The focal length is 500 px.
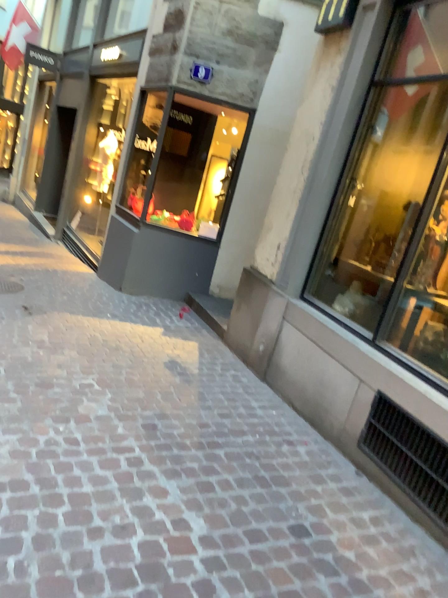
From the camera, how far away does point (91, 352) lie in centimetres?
353

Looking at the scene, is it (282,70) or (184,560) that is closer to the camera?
(184,560)

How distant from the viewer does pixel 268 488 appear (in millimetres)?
2279

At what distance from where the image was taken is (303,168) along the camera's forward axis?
145 inches

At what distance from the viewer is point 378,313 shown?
127 inches

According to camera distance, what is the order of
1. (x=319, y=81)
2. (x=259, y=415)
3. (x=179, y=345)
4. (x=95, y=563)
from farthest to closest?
(x=179, y=345) > (x=319, y=81) > (x=259, y=415) > (x=95, y=563)

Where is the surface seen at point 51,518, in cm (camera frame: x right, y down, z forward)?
(-62, 81, 178)

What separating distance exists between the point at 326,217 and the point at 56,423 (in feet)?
7.07

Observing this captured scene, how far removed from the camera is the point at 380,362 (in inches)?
105

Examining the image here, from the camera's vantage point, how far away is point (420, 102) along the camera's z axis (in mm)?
3260

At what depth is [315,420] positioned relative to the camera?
3.04 m

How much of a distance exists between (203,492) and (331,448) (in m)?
0.99

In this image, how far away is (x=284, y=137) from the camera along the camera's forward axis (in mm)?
4113

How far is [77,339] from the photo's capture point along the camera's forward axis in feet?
12.3

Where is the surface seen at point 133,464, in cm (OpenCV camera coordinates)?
(-40, 77, 222)

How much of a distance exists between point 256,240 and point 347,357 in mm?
1713

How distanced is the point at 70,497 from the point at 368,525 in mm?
1271

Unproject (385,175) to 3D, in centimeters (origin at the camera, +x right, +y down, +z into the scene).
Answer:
(110, -80, 338)

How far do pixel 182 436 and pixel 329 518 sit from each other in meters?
0.83

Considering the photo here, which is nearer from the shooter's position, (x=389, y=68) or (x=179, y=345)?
(x=389, y=68)

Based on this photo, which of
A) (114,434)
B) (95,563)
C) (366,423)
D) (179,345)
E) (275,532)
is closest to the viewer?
(95,563)

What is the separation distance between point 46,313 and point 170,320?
1224mm

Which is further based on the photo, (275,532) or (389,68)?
(389,68)
